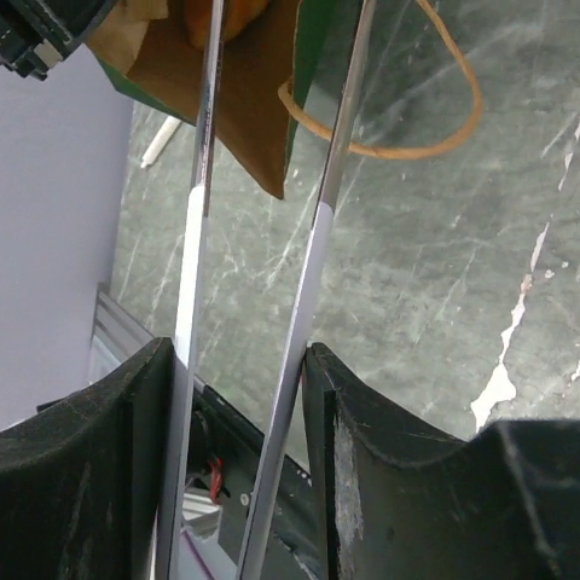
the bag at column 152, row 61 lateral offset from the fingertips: left by 46 mm
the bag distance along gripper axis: 160 mm
